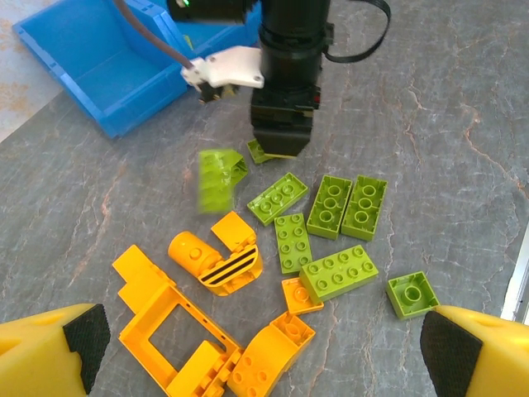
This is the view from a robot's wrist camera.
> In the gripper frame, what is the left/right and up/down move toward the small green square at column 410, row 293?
right by 12.8 cm / down by 12.6 cm
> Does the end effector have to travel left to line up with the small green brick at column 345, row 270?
no
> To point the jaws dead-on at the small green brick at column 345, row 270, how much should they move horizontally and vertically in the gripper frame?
right by 7.3 cm / down by 11.3 cm
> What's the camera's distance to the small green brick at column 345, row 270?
around 29.3 cm
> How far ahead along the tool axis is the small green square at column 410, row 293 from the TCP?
around 15.3 cm
